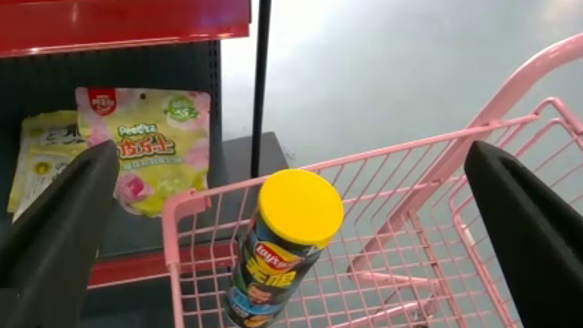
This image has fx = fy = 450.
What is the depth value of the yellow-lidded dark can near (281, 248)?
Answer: 35.0 cm
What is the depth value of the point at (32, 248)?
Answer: 8.0 cm
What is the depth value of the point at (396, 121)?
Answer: 157.8 cm
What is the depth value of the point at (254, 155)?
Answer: 119.2 cm
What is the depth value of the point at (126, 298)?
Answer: 97.6 cm
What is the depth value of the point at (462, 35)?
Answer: 187.5 cm
